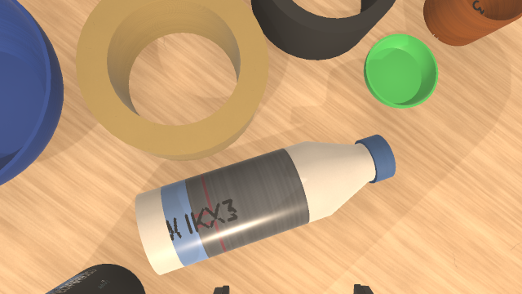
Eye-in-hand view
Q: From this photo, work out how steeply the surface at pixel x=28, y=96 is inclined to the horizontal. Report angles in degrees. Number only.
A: 0
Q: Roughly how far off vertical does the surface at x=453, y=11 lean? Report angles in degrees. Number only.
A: 2
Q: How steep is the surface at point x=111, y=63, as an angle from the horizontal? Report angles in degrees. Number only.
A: 90
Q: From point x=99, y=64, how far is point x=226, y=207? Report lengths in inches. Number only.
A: 4.3
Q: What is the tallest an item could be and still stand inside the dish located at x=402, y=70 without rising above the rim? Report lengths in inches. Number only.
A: 0.5
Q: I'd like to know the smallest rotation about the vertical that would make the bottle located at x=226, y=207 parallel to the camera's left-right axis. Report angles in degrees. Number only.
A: 18
